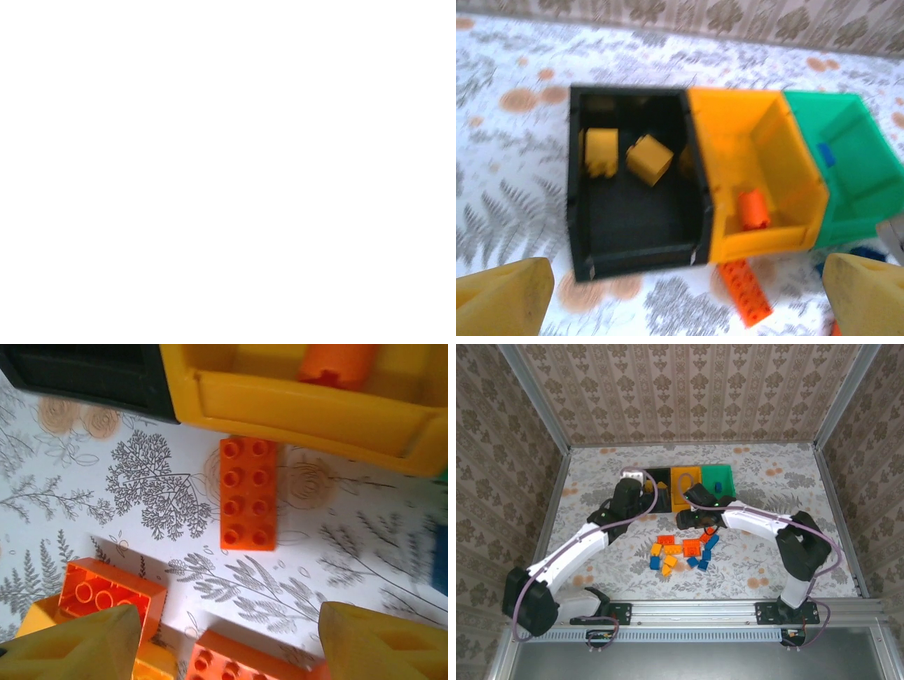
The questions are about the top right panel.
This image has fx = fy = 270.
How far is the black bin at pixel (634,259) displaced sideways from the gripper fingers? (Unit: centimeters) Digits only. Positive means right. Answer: -4.4
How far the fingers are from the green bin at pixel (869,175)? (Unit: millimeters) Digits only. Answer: 345
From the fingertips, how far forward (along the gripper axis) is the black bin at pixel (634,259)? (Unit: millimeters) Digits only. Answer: 110
